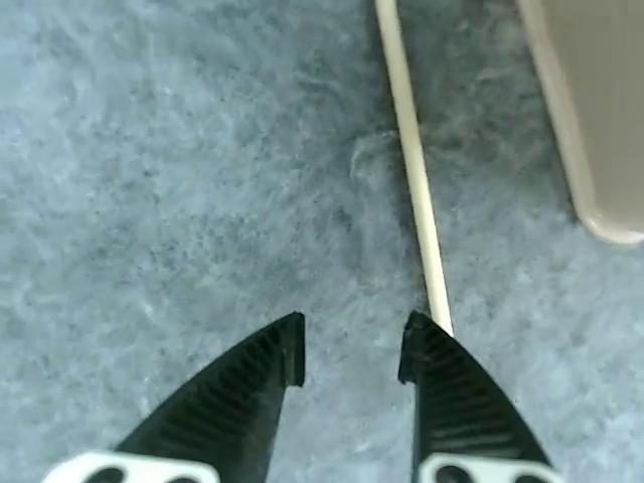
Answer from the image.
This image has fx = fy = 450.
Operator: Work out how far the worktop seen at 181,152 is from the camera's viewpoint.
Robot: roughly 14.0 cm
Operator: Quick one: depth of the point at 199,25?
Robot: roughly 13.7 cm
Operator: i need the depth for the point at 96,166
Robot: roughly 13.7 cm
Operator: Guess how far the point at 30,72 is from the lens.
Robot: roughly 13.3 cm
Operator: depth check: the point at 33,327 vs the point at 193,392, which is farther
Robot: the point at 33,327
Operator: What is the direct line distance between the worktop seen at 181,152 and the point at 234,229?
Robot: roughly 2.9 cm
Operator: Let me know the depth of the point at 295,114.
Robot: roughly 14.2 cm
